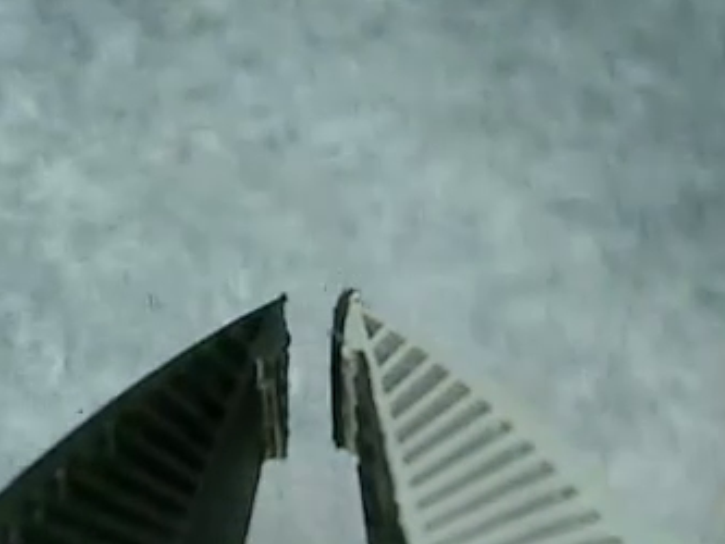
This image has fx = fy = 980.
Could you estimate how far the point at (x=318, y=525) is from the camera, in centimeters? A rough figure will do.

approximately 19 cm

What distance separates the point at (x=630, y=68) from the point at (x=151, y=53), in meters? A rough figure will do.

approximately 0.08 m

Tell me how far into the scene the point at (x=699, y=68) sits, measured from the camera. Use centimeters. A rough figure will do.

approximately 16 cm

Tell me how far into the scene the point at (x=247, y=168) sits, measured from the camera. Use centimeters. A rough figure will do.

approximately 16 cm

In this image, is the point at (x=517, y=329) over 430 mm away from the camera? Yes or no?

no

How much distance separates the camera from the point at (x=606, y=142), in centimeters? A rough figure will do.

approximately 16 cm

